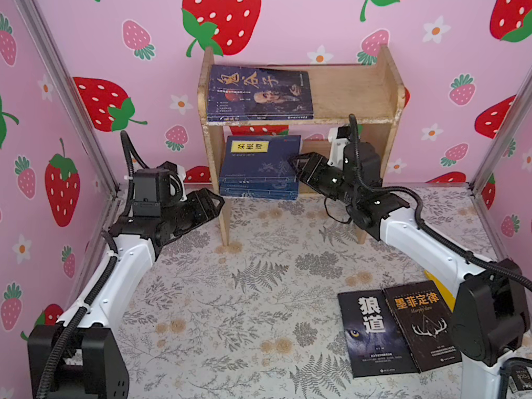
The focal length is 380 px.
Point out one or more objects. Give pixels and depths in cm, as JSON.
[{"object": "dark blue portrait cover book", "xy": [235, 93], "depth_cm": 78.7}, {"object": "small black card box", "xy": [524, 381], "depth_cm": 83.4}, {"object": "black antler cover book", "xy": [416, 308], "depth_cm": 94.4}, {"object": "black wolf cover book", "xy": [376, 346], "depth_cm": 88.6}]
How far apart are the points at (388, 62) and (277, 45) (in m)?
0.284
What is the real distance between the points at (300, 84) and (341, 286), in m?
0.515
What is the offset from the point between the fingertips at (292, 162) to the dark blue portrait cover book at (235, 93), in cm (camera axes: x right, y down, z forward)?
-12.0, -13.0, -7.7
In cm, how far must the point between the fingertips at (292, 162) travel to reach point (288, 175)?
3.3
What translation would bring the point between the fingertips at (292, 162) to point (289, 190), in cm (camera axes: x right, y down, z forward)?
-0.5, 6.0, 3.0
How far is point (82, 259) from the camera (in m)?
1.111
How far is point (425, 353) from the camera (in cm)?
87.2
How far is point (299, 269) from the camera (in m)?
1.042
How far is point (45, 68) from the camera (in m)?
0.929
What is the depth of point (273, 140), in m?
0.933
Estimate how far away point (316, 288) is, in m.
1.005
